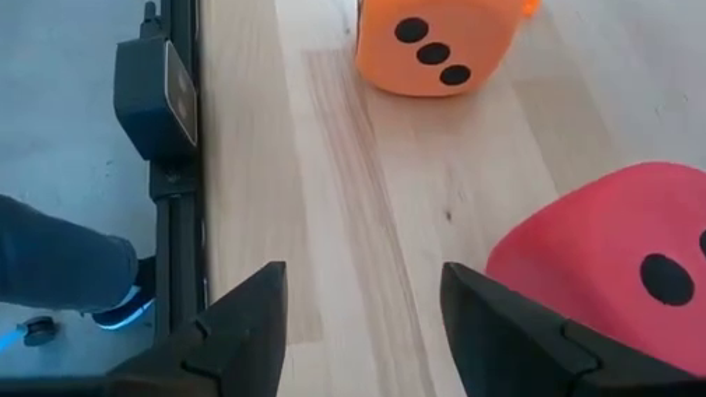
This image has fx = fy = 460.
Q: how far in front of the tool tip is the orange die at (443, 18), along the approach
Reply in plain English.
A: Still 144 mm.
Q: Which way is the orange die at (443, 18) from the fingertips, left or right, and how far? Reply in plain English.
A: Probably 46 mm to the right.
Q: Give the sideways, vertical and forward/back distances from the fingertips to the red die at (646, 291). Reply in plain English.
A: It needs 93 mm to the right, 23 mm down and 32 mm forward.
